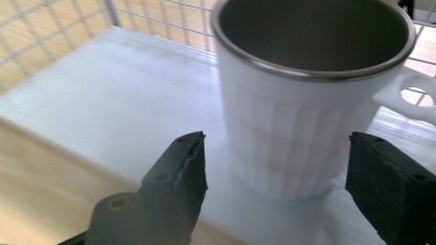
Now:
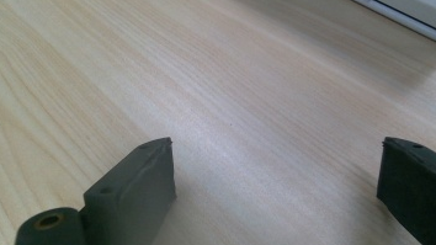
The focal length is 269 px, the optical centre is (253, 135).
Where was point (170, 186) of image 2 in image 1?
on the gripper
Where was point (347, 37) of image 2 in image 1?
out of view
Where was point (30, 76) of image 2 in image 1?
out of view
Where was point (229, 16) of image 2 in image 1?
out of view
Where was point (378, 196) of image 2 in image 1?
on the gripper
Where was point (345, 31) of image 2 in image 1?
out of view
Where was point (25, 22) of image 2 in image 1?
out of view
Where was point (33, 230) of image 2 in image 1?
on the gripper
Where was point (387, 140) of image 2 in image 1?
on the gripper
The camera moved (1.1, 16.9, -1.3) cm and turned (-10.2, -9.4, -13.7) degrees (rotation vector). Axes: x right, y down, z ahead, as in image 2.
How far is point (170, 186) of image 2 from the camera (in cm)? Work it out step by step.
Match in image 1: it moves with the camera, so can't triangulate
Estimated depth ≈ 9.1 cm
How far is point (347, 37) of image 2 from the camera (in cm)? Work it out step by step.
Match in image 1: out of view, so can't triangulate
Estimated depth ≈ 15.0 cm
